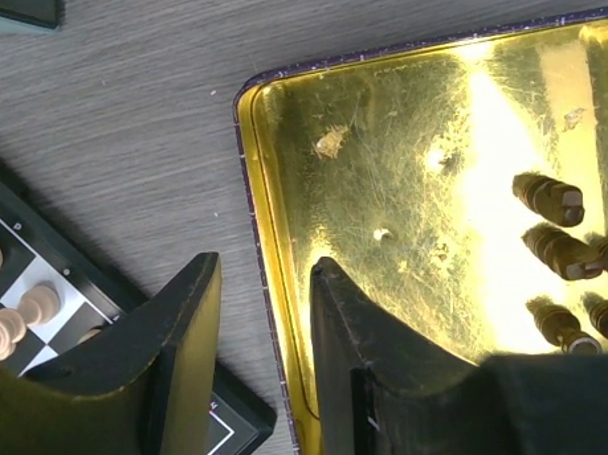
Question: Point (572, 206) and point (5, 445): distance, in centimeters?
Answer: Around 22.2 centimeters, point to point.

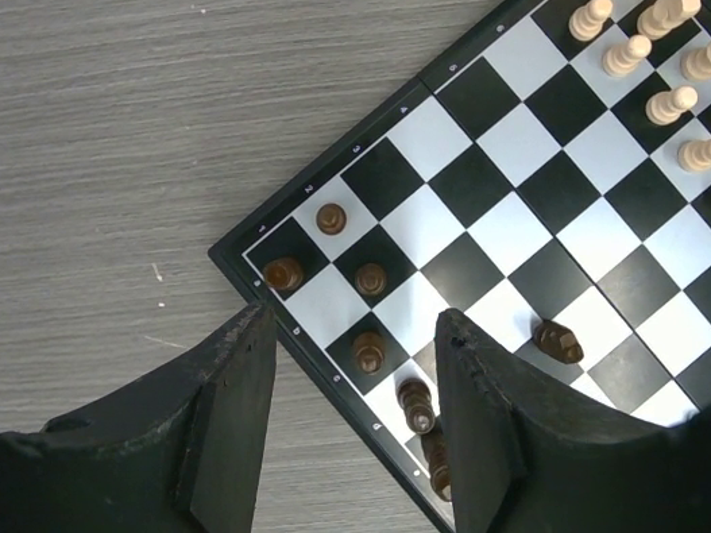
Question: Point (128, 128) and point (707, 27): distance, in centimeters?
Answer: Around 30.9 centimeters, point to point.

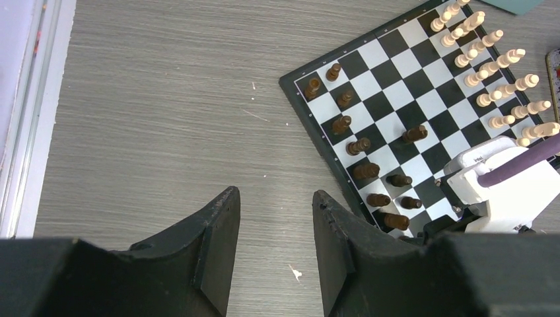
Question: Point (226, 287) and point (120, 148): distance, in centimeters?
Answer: Around 31.0 centimeters, point to point.

